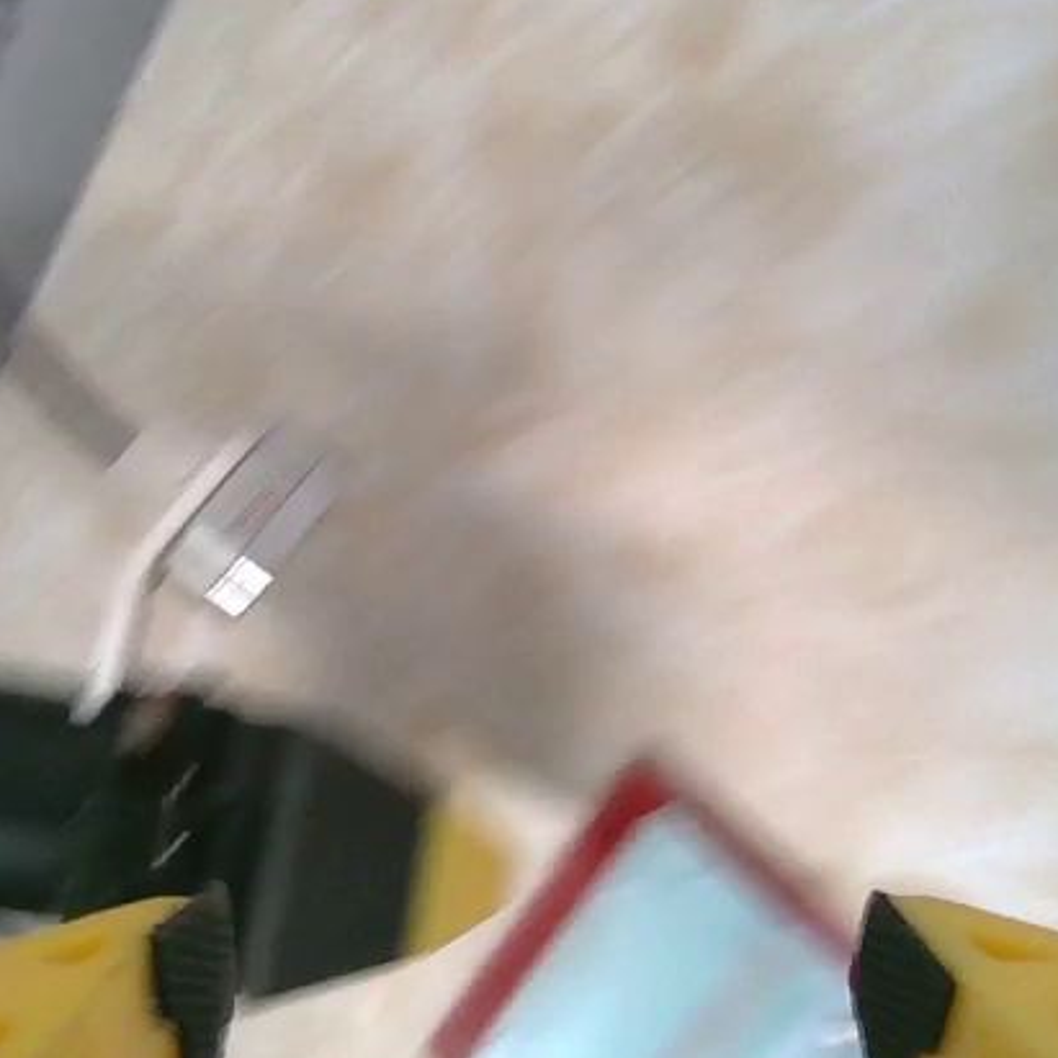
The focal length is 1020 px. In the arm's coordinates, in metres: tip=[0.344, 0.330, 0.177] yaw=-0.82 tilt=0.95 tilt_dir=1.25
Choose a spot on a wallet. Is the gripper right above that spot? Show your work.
Wallet: pixel (662, 992)
Spot straight below the gripper: (953, 932)
Offset right in the picture ≈ -0.067 m
Offset up in the picture ≈ -0.014 m
Picture right, in the arm's axes = (cos(yaw), sin(yaw)) = (cos(-0.82), sin(-0.82)) = (0.682, -0.731)
Picture up, in the arm's axes = (-sin(yaw), cos(yaw)) = (0.731, 0.682)
Move = offset right * picture right + offset up * picture up = -0.067 * (0.682, -0.731) + (-0.014) * (0.731, 0.682) = (-0.056, 0.039) m
Goal = tip + move = (0.344, 0.330) + (-0.056, 0.039) = (0.288, 0.369) m
Distance to move = sqrt((-0.056)^2 + 0.039^2) = 0.068 m
Lined up (within 0.02 m)? 0.068 >= 0.02, so no
